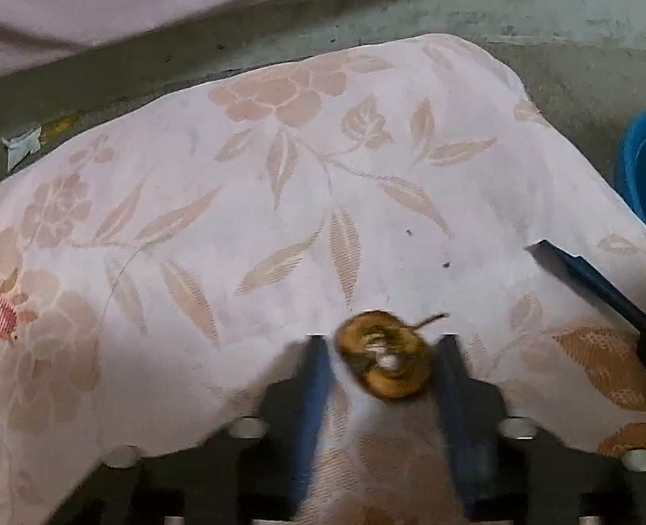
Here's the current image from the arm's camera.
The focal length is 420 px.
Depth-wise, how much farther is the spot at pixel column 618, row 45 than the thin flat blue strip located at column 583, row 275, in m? 1.005 m
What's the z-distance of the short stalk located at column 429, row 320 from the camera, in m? 0.123 m
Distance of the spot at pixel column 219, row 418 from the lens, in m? 0.113 m
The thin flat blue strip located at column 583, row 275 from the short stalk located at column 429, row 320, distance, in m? 0.054 m
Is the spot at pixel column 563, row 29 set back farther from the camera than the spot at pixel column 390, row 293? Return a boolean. true
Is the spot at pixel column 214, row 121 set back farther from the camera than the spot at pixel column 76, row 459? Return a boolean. true
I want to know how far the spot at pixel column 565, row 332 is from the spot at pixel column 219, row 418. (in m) 0.105 m
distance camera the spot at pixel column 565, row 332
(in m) 0.112 m
